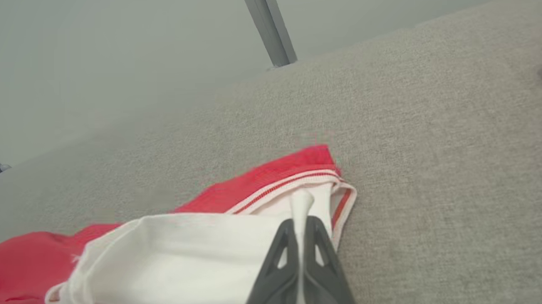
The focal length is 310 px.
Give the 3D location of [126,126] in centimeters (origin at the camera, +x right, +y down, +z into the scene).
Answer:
(-18.8, -3.1, 42.2)

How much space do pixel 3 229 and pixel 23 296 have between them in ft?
0.609

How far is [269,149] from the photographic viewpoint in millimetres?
231

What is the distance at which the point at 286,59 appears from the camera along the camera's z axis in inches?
27.57

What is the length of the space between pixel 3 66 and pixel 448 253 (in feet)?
3.416

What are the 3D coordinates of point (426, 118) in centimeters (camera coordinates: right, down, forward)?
(9.8, -2.1, 19.3)

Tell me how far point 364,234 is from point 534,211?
0.244 ft

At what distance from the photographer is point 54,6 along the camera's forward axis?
2.313 feet

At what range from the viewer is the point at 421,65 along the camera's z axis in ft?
0.797

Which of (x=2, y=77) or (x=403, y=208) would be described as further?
(x=2, y=77)

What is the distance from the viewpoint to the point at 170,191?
241 millimetres

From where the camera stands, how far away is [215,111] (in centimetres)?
33.1

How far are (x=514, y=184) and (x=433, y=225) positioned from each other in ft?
0.142

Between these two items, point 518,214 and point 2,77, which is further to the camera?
point 2,77

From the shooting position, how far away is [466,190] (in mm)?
143

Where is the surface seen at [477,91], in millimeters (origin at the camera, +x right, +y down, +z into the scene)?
(132, -39, 194)

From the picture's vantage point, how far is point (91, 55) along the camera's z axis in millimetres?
766

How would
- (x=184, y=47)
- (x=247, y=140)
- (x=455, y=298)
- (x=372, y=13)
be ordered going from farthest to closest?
(x=184, y=47), (x=372, y=13), (x=247, y=140), (x=455, y=298)

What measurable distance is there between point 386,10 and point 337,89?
16.46 inches

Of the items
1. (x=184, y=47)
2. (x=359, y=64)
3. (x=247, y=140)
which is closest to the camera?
(x=247, y=140)

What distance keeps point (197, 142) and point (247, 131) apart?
0.053 meters

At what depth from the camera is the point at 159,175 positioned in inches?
10.56

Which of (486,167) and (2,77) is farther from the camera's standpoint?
(2,77)
